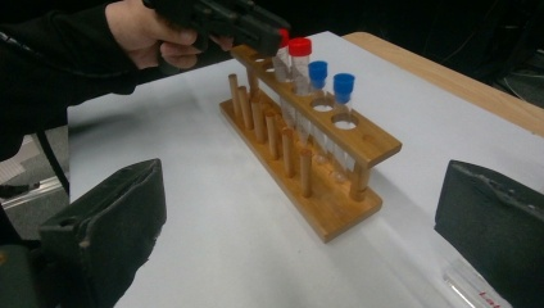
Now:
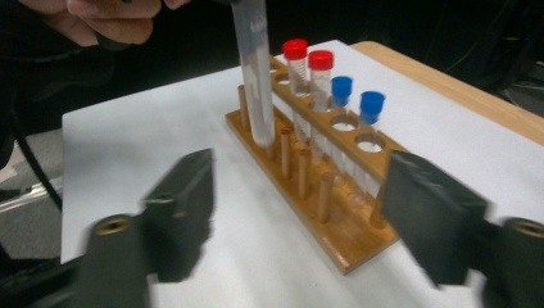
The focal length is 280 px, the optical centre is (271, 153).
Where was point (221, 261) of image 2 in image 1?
[213, 233]
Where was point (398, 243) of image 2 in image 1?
[375, 214]
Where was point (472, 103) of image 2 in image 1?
[457, 88]
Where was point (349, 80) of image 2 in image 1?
[324, 64]
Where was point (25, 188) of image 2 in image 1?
[33, 183]
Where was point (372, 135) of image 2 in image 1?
[347, 114]
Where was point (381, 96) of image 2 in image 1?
[352, 77]
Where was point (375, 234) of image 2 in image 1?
[353, 206]
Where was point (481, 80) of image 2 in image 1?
[480, 69]
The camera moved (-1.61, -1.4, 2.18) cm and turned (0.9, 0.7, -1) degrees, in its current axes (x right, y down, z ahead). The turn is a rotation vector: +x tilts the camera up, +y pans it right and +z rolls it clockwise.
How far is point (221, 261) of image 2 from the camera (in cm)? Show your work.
Match in image 1: (213, 233)
Lens distortion: small
Without the rotation = (213, 233) rotated by (-0.9, -0.7, 1) degrees = (208, 237)
Disparity in y = 237 − 261 = -24 px
Pixels from centre = 237 − 153 = 84 px
Depth = (focal length × move down − pixels from centre × move ahead) ÷ disparity = (280 × (-1.4) − 84 × 2.18) ÷ (-24) = (-392 − 183.12) ÷ (-24) = -575.12 ÷ (-24) = 24.0 cm
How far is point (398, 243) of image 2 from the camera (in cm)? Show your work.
Match in image 1: (375, 214)
Lens distortion: small
Without the rotation = (375, 214) rotated by (-0.9, -0.7, 1) degrees = (370, 220)
Disparity in x = 370 − 398 = -28 px
Pixels from centre = 370 − 271 = 99 px
Depth = (focal length × move right − pixels from centre × move ahead) ÷ disparity = (280 × (-1.61) − 99 × 2.18) ÷ (-28) = (-450.8 − 215.82) ÷ (-28) = -666.62 ÷ (-28) = 23.8 cm
